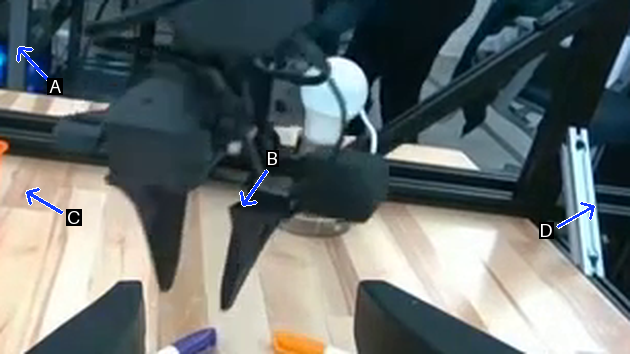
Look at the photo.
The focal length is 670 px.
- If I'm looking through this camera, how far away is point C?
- It's roughly 56.4 centimetres from the lens.
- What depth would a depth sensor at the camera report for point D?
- The depth is 70.5 centimetres.
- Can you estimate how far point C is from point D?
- About 54.2 centimetres apart.
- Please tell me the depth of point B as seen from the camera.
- Roughly 34.8 centimetres from the viewpoint.
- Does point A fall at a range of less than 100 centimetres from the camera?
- no
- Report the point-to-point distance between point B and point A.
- Just about 183.8 centimetres.
